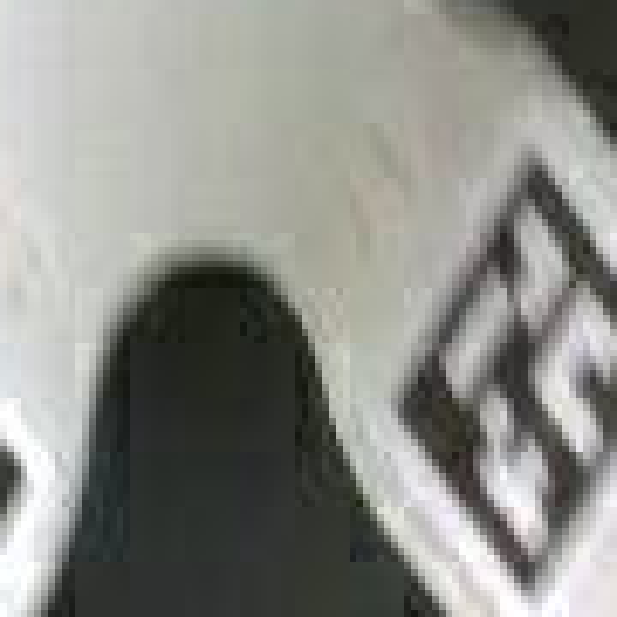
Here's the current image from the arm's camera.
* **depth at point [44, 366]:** 104 millimeters.
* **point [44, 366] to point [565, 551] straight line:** 54 millimeters.
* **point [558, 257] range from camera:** 108 millimeters.
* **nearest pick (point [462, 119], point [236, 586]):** Point [462, 119].
